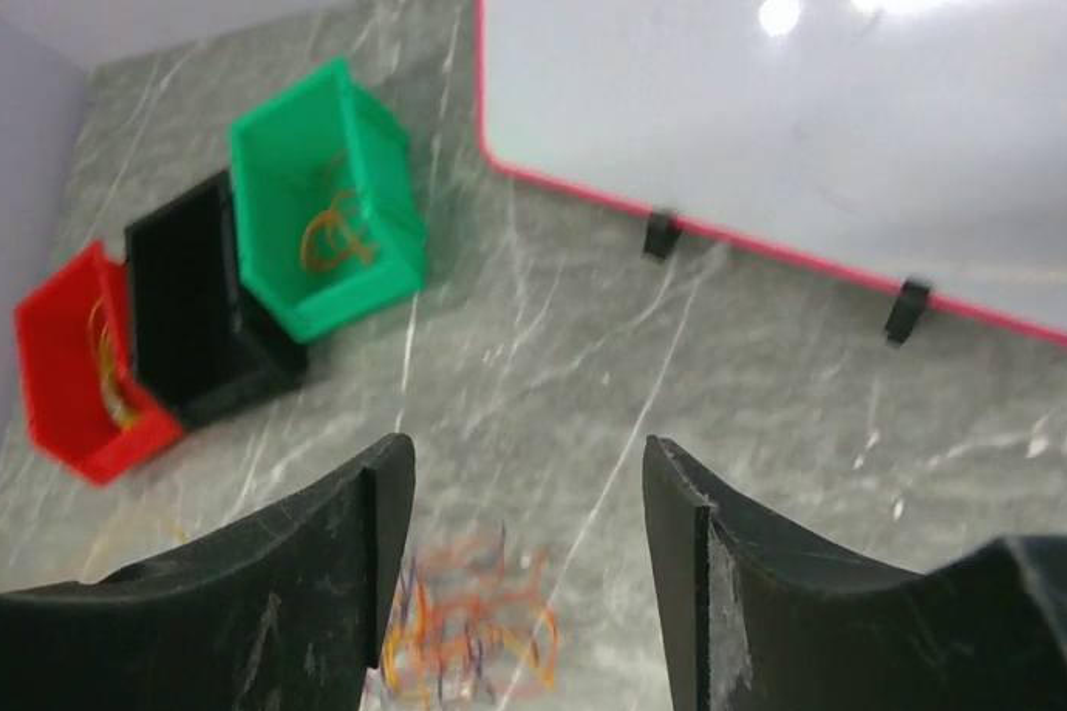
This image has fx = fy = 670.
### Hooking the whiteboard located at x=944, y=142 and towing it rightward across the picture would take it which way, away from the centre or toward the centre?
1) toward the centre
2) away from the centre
2)

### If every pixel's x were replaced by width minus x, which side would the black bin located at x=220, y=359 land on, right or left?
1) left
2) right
2)

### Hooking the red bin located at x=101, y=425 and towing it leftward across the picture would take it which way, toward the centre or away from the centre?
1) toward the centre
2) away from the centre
2)

